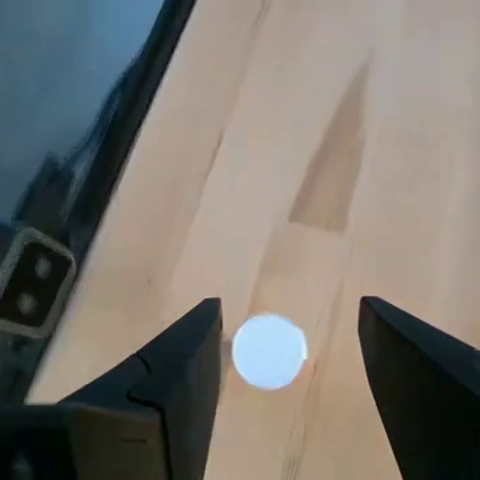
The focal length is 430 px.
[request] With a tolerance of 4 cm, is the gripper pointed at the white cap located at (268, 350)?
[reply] no
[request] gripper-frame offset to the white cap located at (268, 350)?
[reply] 0.5 cm left / 7.1 cm down / 8.6 cm forward
